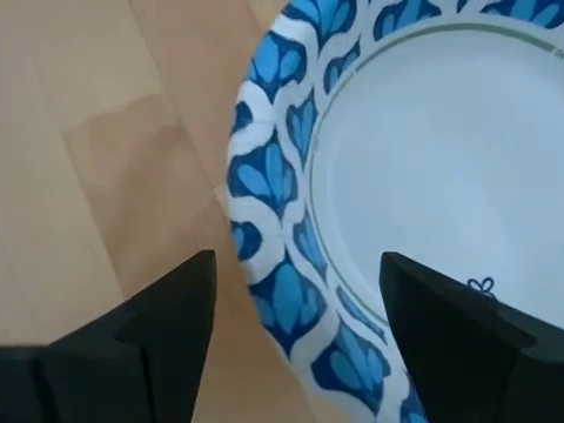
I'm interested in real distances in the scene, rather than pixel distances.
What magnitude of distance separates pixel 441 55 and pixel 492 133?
1.51 inches

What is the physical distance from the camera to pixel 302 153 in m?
0.135

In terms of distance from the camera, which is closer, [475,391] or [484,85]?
[475,391]

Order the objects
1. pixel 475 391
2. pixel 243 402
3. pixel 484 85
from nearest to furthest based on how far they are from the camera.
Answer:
pixel 475 391
pixel 243 402
pixel 484 85

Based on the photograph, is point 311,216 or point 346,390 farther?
point 311,216

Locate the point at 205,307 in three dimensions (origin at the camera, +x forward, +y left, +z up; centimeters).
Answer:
(9.7, 2.0, -2.5)

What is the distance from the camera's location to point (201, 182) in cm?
14.8

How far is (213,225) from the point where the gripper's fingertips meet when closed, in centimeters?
4.8

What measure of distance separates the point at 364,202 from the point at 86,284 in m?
0.111

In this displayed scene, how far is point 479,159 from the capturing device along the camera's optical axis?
15.9cm

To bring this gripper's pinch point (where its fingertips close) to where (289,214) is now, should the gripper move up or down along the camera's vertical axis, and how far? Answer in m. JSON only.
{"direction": "up", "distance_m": 0.018}

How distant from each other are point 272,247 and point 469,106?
0.364ft

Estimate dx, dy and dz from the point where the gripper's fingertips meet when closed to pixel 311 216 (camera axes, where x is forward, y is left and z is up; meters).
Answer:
(0.029, -0.008, 0.017)

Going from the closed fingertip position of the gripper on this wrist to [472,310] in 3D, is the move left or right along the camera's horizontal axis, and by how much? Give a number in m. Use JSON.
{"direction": "right", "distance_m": 0.033}

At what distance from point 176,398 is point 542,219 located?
15.2cm

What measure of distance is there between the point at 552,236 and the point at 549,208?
0.037 feet

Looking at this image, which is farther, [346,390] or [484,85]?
[484,85]

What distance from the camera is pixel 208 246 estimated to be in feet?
0.472

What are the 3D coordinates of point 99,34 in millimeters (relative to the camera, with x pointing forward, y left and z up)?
(156, 78, 75)

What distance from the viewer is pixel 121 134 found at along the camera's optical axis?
149 mm

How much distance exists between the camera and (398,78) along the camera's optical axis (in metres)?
0.154

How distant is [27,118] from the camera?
0.146 meters

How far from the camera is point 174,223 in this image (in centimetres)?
14.4

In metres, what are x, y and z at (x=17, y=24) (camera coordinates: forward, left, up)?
(0.153, 0.113, 0.080)

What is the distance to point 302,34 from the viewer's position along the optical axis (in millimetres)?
120

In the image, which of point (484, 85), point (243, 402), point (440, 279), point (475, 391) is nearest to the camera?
point (475, 391)

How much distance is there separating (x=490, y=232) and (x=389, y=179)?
4.4cm
